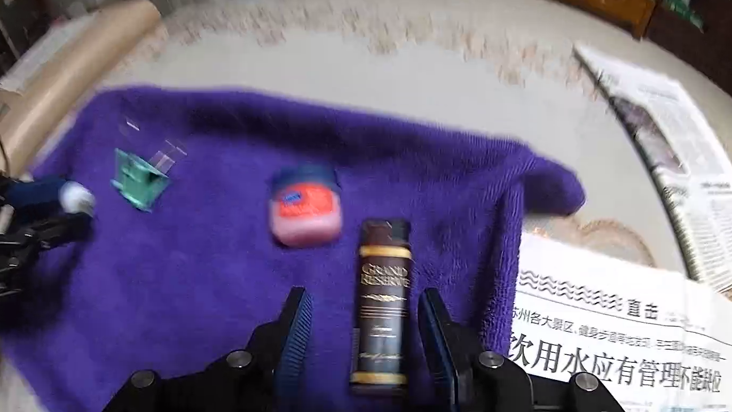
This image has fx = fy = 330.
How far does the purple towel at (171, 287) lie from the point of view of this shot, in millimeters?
149 millimeters
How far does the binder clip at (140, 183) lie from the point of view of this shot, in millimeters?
171 millimeters
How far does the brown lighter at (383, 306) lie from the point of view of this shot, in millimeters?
134 millimeters
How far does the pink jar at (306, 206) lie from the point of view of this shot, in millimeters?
150 millimeters
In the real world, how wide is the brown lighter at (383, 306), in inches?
0.9 inches
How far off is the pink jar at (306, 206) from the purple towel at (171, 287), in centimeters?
8.6 centimeters
